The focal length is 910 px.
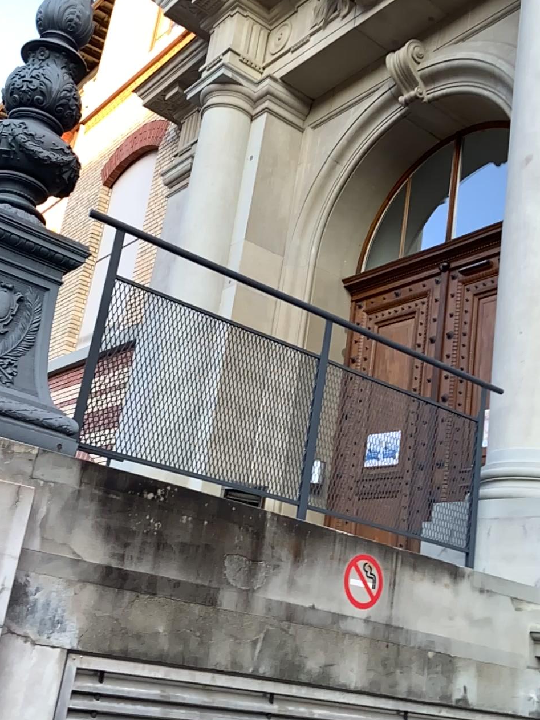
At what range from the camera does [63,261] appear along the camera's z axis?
123 inches

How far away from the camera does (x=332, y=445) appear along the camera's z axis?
3997 millimetres

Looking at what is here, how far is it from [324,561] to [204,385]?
32.9 inches

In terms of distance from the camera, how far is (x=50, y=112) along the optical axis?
326 cm

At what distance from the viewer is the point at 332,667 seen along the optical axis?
3315 mm

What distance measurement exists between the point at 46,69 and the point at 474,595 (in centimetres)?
267

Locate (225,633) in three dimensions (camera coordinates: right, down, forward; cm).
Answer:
(-15, 91, 305)

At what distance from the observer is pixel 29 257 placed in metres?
3.04

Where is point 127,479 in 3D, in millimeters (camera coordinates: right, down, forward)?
(-450, 379, 2899)

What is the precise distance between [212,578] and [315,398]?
1.17 m

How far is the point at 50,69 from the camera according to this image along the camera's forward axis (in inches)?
129

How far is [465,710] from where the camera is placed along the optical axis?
3.71m

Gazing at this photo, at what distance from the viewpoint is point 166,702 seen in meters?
2.91

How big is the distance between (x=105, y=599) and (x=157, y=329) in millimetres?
1126

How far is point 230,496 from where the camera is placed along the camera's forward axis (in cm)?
310

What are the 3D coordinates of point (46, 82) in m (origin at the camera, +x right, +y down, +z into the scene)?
(-0.80, -1.00, 3.26)
